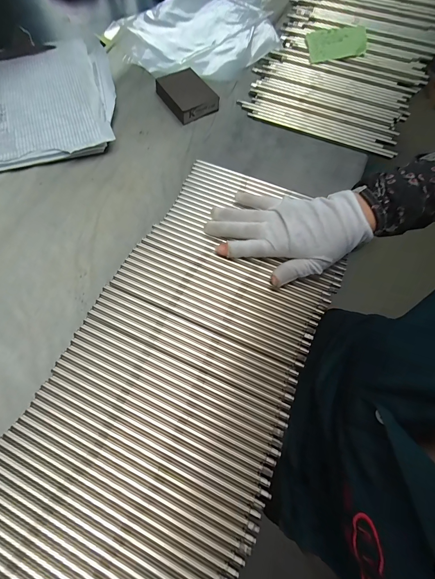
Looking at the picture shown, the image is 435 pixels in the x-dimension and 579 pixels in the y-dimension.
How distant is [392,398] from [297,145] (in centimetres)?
34.8

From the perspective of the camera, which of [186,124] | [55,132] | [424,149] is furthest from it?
[424,149]

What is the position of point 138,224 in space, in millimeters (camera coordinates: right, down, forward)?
(-105, -87, 338)

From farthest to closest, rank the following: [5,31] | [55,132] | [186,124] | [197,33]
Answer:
[5,31], [197,33], [186,124], [55,132]

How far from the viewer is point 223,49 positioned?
49.6cm

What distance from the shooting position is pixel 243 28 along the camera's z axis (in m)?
0.543

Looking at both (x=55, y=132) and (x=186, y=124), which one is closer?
(x=55, y=132)

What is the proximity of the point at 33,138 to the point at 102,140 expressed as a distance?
0.354ft

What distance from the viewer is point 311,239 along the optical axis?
295 millimetres

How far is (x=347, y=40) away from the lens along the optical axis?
45.0cm

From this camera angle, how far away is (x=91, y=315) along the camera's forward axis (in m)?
0.290

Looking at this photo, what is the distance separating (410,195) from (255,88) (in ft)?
1.070

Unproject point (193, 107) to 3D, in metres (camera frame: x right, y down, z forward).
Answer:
(-0.038, -0.289, 0.393)

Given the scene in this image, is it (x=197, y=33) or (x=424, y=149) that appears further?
(x=424, y=149)

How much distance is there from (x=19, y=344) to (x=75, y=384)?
0.257ft

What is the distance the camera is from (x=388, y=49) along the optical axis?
1.510 feet

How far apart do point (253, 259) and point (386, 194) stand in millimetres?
149

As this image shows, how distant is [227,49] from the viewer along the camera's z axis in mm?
496

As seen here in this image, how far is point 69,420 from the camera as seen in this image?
25.5 cm

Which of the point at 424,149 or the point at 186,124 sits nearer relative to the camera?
the point at 186,124

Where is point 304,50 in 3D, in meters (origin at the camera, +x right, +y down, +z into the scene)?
(0.154, -0.429, 0.455)

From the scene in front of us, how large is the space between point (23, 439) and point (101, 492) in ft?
0.283

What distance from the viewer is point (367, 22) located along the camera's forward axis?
0.462m
